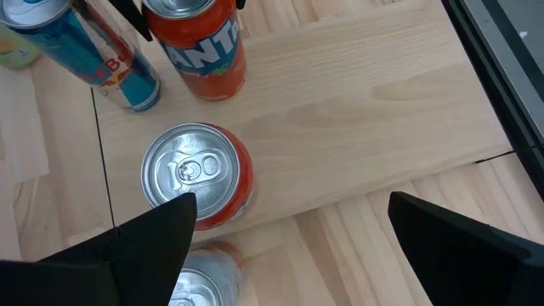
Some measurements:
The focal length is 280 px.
Input: How far ahead, along the approach direction, is the orange Fanta can at (200,42) from the gripper fingers?
a. 56 millimetres
b. 112 millimetres
Output: b
Input: How far ahead, along the approach direction, is the red can at (195,173) from the gripper fingers?
a. 42 millimetres
b. 91 millimetres
Output: a
Input: What side-to-side motion aligns the claw with the red can at (195,173)?
a. right: 51 millimetres
b. left: 51 millimetres
Output: b
Input: Give me the side offset to the orange Fanta can at (200,42), measured from the fingertips.
a. right: 59 millimetres
b. left: 59 millimetres
Output: b
